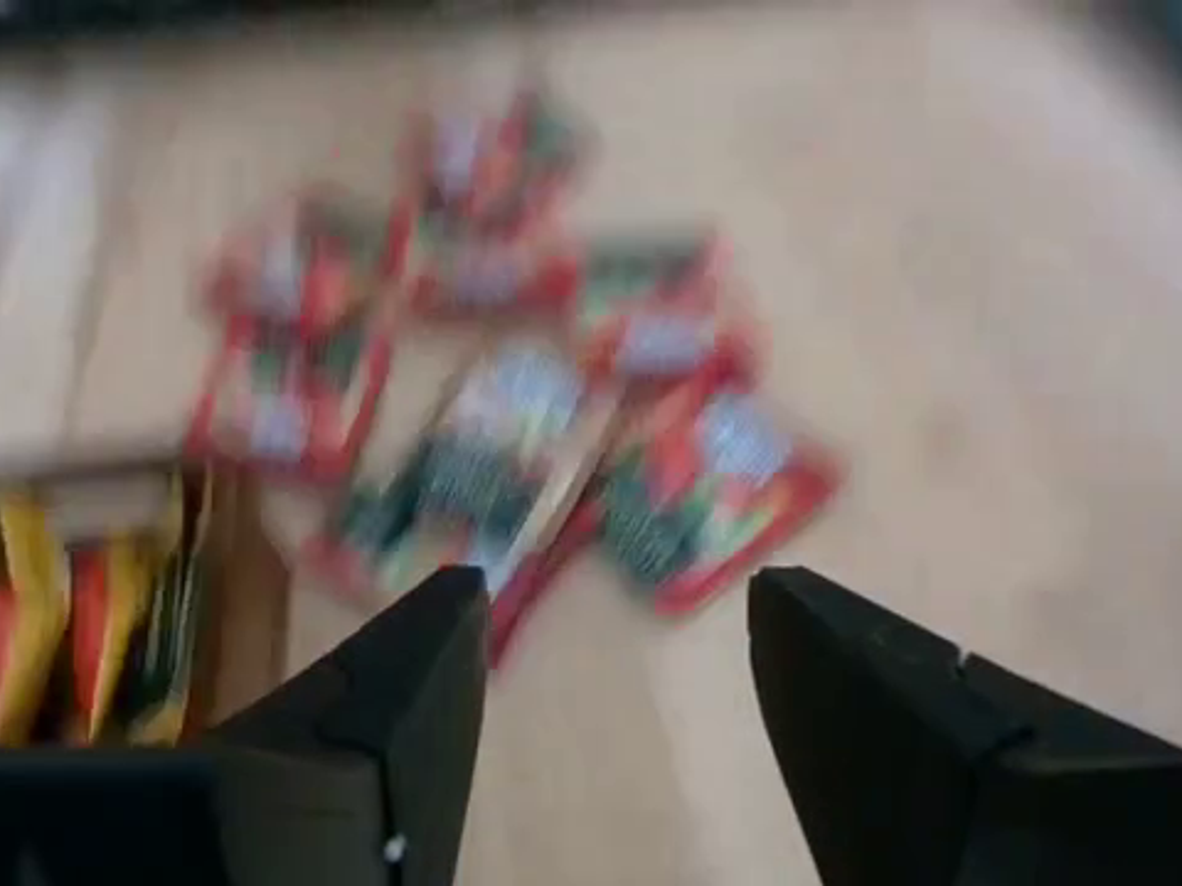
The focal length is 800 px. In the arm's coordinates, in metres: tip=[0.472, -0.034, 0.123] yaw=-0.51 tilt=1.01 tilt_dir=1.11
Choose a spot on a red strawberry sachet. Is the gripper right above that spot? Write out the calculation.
Red strawberry sachet: pixel (309, 262)
Going straight down, the gripper lands at: (615, 803)
Gap right in the picture ≈ -0.118 m
Gap up in the picture ≈ 0.213 m
Picture right, in the arm's axes = (cos(yaw), sin(yaw)) = (cos(-0.51), sin(-0.51)) = (0.873, -0.488)
Picture up, in the arm's axes = (-sin(yaw), cos(yaw)) = (0.488, 0.873)
Move = gap right × picture right + gap up × picture up = -0.118 × (0.873, -0.488) + 0.213 × (0.488, 0.873) = (0.001, 0.244) m
New position = tip + move = (0.472, -0.034) + (0.001, 0.244) = (0.473, 0.210) m
Distance to move = √(0.001² + 0.244²) = 0.244 m
Lined up (within 0.02 m)? 0.244 ≥ 0.02, so no
